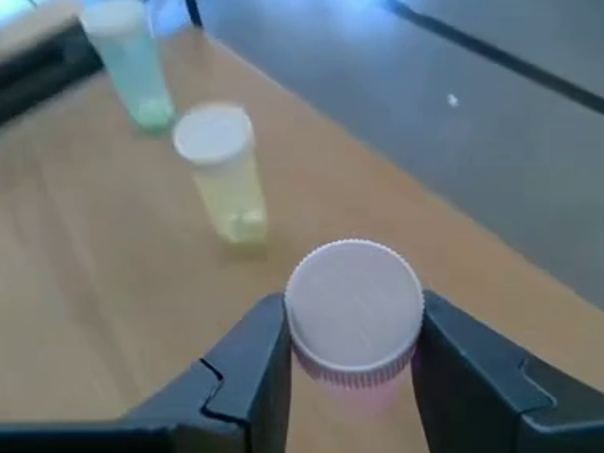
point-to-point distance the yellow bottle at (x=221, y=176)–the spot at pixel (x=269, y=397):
117 millimeters
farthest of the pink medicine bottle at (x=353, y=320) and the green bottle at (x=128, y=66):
the green bottle
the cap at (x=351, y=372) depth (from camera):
93 millimeters
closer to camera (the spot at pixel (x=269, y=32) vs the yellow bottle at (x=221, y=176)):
the yellow bottle at (x=221, y=176)
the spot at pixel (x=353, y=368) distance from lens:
93 millimeters
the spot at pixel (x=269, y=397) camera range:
72 millimeters
